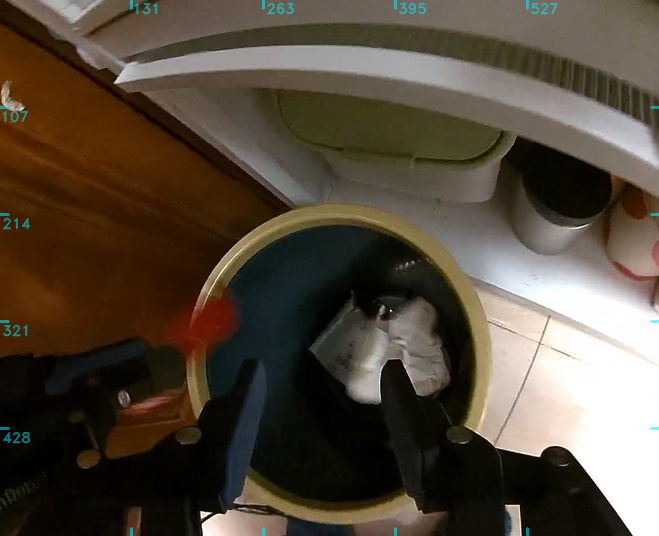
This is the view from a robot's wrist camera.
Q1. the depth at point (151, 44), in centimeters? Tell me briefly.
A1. The distance between the lens and point (151, 44) is 12.1cm.

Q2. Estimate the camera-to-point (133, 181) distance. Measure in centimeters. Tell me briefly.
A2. From the lens, point (133, 181) is about 26.0cm away.

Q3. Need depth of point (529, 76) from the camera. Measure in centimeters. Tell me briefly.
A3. In camera coordinates, point (529, 76) has a depth of 7.0cm.

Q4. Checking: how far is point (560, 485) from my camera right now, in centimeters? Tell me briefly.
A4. The camera is separated from point (560, 485) by 5.4cm.

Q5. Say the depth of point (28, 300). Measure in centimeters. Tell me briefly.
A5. Point (28, 300) lies at roughly 20.3cm from the camera.

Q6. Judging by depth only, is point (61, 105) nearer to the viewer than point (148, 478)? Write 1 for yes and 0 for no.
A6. 0

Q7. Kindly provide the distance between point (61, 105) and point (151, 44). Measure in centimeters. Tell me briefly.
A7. From point (61, 105) to point (151, 44) it is 12.1cm.

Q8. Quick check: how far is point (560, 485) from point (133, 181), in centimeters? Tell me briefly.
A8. As the crow flies, point (560, 485) to point (133, 181) is 32.8cm.

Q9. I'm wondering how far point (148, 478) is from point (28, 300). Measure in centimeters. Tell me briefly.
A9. Measured point to point, point (28, 300) and point (148, 478) are 25.5cm apart.

